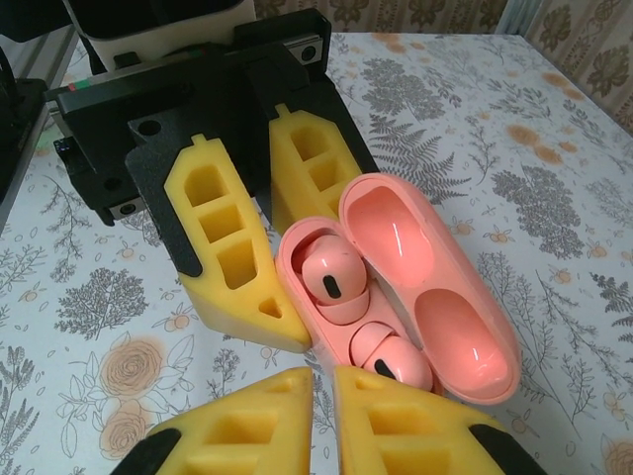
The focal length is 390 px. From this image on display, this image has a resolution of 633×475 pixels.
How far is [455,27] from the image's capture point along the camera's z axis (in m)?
0.716

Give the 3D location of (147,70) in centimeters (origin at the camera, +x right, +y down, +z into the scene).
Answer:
(-5.4, -5.3, 12.1)

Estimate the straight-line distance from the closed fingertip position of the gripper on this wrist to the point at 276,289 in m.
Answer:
0.027

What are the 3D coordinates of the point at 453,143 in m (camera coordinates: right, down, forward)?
(0.157, -0.109, 0.451)

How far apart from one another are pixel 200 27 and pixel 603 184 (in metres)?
0.470

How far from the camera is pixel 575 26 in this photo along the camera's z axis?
0.617m

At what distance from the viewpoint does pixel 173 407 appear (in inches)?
9.67

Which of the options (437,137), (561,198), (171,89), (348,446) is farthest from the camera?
(437,137)

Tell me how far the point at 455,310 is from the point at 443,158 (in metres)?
0.374

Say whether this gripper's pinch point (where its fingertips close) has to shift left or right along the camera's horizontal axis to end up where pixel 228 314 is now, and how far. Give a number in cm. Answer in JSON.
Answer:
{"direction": "left", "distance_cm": 2.4}

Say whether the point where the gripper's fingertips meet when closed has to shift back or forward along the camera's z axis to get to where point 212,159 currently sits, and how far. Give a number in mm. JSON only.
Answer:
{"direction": "forward", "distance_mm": 20}

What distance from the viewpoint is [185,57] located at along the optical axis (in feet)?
0.414

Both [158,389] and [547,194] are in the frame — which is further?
[547,194]

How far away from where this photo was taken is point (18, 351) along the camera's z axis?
258 millimetres

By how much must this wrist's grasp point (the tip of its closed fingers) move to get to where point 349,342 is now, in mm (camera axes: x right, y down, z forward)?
(6, -10, 1)

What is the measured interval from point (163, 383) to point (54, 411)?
6.5 cm

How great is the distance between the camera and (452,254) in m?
0.084

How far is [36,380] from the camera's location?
0.248 m

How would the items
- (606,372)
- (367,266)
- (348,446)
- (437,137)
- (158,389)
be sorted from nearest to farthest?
(348,446) → (367,266) → (158,389) → (606,372) → (437,137)

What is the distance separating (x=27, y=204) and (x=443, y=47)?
1.973 feet

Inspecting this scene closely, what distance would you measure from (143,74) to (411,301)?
0.105 metres

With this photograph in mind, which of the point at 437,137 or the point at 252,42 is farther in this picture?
the point at 437,137

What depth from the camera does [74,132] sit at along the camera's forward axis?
115 millimetres

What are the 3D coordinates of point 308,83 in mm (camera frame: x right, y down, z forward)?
(-4, -53, 132)

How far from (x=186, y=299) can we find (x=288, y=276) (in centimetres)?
22.3

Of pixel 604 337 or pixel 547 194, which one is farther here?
pixel 547 194

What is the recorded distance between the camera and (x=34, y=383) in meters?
0.247
